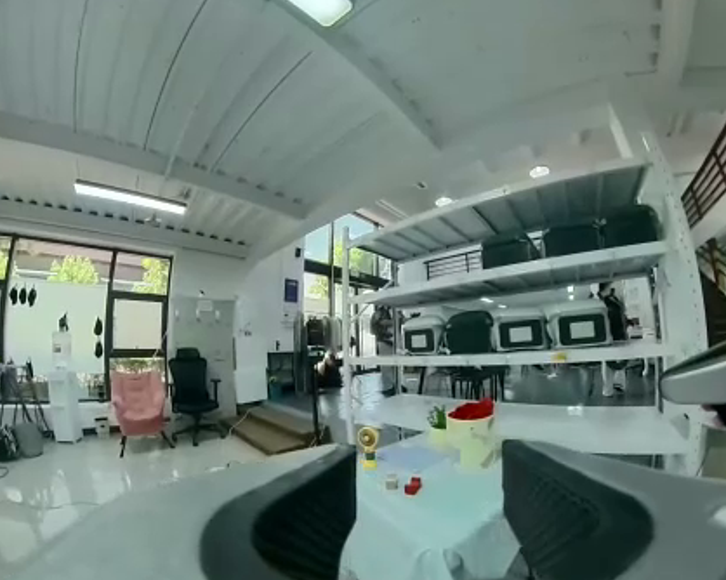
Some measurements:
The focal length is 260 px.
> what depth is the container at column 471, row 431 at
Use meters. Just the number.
0.75
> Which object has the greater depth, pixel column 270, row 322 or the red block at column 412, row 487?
pixel column 270, row 322
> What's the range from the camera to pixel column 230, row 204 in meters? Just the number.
3.38
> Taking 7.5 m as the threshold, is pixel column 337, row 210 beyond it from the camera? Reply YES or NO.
NO
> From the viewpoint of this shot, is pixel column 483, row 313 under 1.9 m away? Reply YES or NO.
YES
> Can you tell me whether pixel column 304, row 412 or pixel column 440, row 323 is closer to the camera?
pixel column 440, row 323
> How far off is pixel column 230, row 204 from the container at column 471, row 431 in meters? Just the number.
3.73
